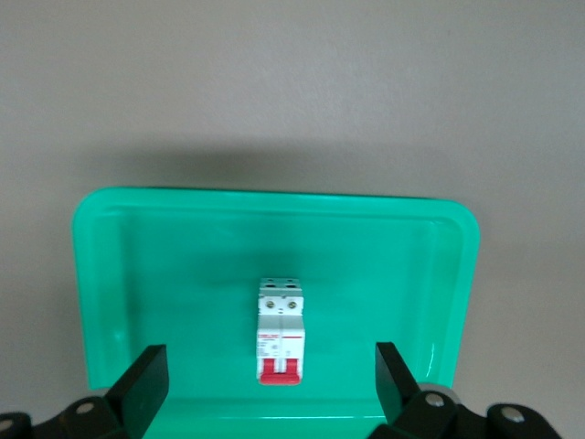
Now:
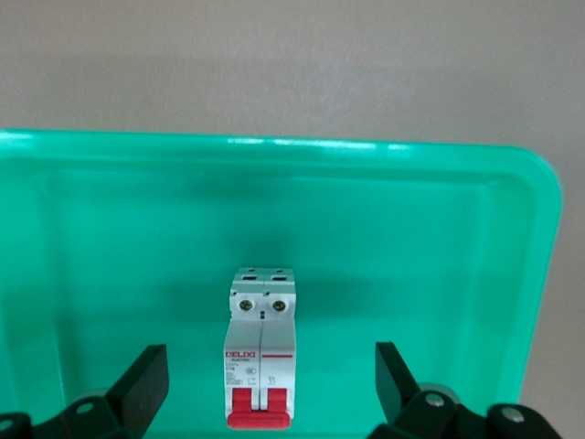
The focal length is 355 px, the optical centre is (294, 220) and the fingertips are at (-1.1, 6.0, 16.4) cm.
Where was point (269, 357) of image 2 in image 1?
[286, 338]
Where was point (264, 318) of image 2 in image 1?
[282, 313]
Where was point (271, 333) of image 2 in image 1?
[288, 322]
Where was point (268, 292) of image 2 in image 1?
[284, 295]
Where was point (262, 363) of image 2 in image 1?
[282, 342]
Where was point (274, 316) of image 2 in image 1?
[289, 312]
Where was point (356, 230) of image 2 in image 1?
[343, 251]
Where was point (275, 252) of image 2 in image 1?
[286, 267]
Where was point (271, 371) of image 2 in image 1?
[288, 347]
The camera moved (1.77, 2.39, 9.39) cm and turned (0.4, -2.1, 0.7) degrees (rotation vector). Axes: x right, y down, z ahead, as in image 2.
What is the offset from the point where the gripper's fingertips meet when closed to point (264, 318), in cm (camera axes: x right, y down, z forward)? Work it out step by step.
Same point in image 1: (282, 313)
Lens distortion: small
With the camera's turn undone = (282, 313) rotated by (-0.4, 2.1, -0.7) degrees = (296, 316)
Parallax in x = 296 - 264 = 32 px
Pixels from centre = 296 - 294 = 2 px
Depth = (focal length * move right - pixels from centre * move ahead) / parallax = (355 * 1.77 - 2 * 9.39) / 32 = (628.35 - 18.78) / 32 = 609.57 / 32 = 19.0 cm
Right of the camera = (x - centre x) * depth / focal length = (264 - 294) * 19.0 / 355 = -1.6 cm
Down from the camera = (y - centre y) * depth / focal length = (318 - 220) * 19.0 / 355 = 5.2 cm
From the fingertips = (right, down, depth) - fingertips = (-1.6, 5.2, 19.0) - (-1.1, 6.0, 16.4) = (-0.5, -0.8, 2.6) cm
Is that point where the fingertips would close? no
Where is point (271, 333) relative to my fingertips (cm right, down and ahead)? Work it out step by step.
Same point in image 1: (288, 322)
Lens distortion: small
With the camera's turn undone = (288, 322) rotated by (-0.4, 2.1, -0.7) degrees = (302, 325)
Parallax in x = 302 - 271 = 31 px
Pixels from centre = 302 - 294 = 8 px
Depth = (focal length * move right - pixels from centre * move ahead) / parallax = (355 * 1.77 - 8 * 9.39) / 31 = (628.35 - 75.12) / 31 = 553.23 / 31 = 17.8 cm
Right of the camera = (x - centre x) * depth / focal length = (271 - 294) * 17.8 / 355 = -1.2 cm
Down from the camera = (y - centre y) * depth / focal length = (333 - 220) * 17.8 / 355 = 5.7 cm
From the fingertips = (right, down, depth) - fingertips = (-1.2, 5.7, 17.8) - (-1.1, 6.0, 16.4) = (-0.1, -0.3, 1.4) cm
Is that point where the fingertips would close? maybe
